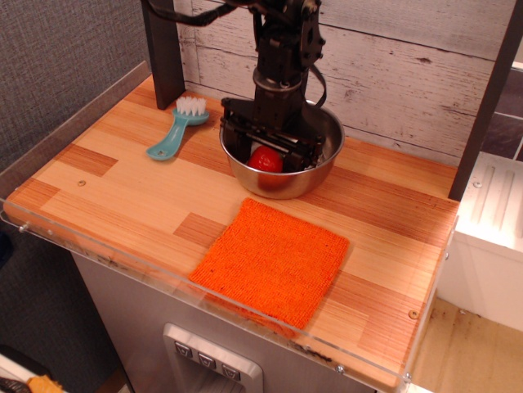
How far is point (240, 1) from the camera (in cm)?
29.0
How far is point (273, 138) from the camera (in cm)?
44.9
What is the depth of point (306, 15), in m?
0.347
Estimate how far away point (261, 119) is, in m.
0.430
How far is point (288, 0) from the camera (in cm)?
32.6
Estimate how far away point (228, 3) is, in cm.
29.3
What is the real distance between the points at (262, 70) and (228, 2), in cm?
10.7
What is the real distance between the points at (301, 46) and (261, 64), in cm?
4.1
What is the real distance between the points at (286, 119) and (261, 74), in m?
0.048
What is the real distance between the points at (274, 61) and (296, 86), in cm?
2.8
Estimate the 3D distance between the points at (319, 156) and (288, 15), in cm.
14.1
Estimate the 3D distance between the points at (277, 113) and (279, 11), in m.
0.104
